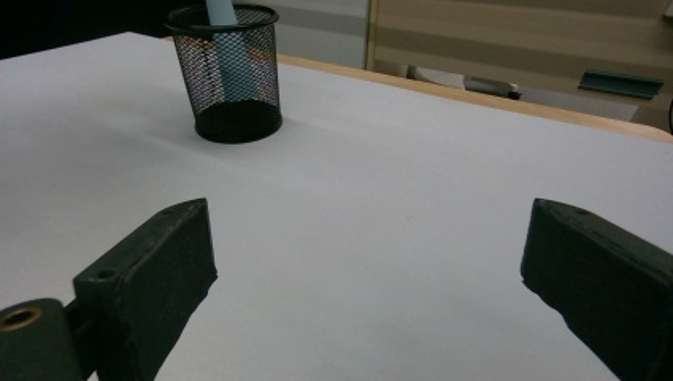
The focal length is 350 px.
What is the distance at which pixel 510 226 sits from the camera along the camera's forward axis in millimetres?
231

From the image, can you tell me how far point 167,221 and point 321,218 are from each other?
0.158 meters

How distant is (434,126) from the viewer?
345 mm

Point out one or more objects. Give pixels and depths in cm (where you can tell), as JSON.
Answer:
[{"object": "blue handle", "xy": [221, 11]}, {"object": "cup", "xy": [230, 81], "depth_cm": 27.8}]

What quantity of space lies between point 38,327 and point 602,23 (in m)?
1.448

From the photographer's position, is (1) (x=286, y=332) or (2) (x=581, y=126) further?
(2) (x=581, y=126)

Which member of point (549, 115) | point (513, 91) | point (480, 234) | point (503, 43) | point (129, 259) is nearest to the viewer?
point (129, 259)

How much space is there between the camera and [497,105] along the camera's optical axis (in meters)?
0.431

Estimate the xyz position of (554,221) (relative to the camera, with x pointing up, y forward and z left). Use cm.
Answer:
(-0.7, 8.4, -5.4)

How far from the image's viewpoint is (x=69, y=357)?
49mm

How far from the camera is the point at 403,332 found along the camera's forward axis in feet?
0.549

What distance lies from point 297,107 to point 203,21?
4.70 inches

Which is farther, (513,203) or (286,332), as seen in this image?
(513,203)

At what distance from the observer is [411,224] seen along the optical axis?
0.230 m

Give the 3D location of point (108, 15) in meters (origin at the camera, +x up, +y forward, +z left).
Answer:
(0.431, 0.834, 0.553)

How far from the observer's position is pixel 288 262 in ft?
0.660

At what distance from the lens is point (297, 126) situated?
33.8 cm

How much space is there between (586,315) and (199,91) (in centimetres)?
29.2
